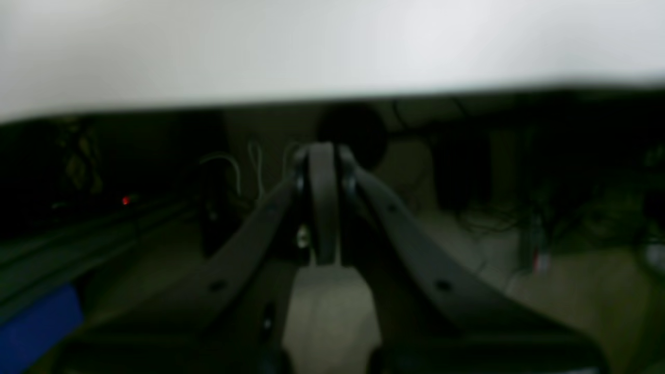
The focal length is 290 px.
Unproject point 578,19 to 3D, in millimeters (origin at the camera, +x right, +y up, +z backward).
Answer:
(140, 96, -160)

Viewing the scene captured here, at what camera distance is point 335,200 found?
93 millimetres

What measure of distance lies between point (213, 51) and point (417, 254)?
137 millimetres

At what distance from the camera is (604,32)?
0.535ft

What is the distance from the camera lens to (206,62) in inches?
5.54

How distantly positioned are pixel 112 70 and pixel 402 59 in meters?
0.14

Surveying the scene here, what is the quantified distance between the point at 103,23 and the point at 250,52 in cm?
6.9

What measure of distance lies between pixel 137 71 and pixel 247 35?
0.06m

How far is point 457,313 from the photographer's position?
0.164 ft

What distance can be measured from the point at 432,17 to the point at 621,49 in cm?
11.9

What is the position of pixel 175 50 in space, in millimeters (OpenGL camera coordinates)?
(-77, 67, -138)

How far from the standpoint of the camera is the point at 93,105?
137 mm

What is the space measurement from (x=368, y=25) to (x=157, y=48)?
0.345 feet

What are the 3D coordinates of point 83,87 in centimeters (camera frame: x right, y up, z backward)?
(-12.1, 4.8, -13.6)

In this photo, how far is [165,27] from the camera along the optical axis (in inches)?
5.35

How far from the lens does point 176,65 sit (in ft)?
0.46

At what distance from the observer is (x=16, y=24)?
130 mm

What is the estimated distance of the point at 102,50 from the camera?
135mm
